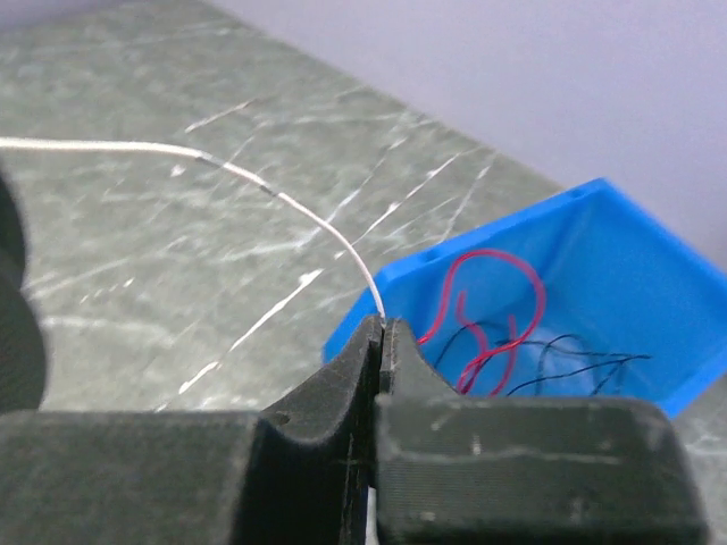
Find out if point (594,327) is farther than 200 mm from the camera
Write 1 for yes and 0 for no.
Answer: 1
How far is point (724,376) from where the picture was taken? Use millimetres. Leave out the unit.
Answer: 387
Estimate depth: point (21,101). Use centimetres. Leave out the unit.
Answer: 52.6
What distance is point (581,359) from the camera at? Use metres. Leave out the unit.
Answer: 0.378
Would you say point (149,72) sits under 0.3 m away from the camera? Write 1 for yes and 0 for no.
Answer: 0
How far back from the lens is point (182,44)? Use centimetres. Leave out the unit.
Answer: 63.7
